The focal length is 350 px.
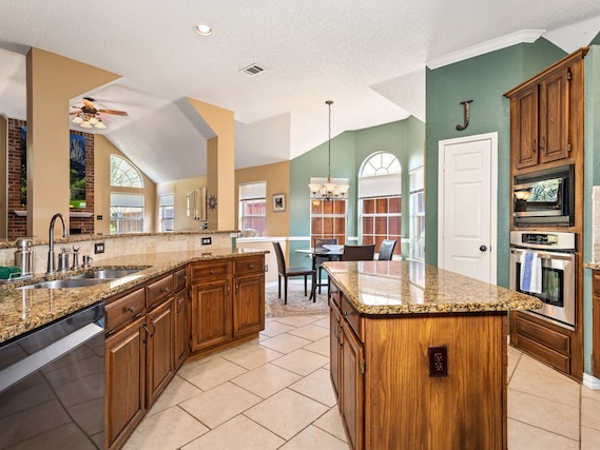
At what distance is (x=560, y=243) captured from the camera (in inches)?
101

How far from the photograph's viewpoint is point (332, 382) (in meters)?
2.23

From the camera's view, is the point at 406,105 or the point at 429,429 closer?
the point at 429,429

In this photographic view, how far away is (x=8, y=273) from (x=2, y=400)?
1051 millimetres

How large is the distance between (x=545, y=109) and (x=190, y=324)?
10.9 feet

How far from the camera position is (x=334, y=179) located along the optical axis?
707cm

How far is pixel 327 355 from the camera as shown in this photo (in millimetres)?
3033

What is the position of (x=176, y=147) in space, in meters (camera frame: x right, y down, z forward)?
(-2.43, -1.54, 7.01)

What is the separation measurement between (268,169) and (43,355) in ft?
20.7

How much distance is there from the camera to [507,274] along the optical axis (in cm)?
312

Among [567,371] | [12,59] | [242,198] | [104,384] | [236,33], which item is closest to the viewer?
[104,384]

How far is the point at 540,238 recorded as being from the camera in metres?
2.75

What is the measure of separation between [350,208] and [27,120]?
524 cm

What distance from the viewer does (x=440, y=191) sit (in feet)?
11.8

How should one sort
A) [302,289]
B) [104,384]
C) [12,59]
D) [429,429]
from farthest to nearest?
[302,289] → [12,59] → [104,384] → [429,429]

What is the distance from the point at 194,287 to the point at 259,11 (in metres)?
2.25

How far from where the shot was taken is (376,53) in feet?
11.3

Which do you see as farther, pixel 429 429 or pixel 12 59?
pixel 12 59

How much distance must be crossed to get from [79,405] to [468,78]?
389 cm

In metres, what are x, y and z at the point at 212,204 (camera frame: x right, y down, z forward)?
(-1.23, -0.28, 4.98)

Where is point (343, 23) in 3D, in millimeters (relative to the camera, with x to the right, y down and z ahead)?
(365, -1687, 2915)

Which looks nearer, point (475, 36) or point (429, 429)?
point (429, 429)

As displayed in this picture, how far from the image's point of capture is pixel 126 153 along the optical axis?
8676mm
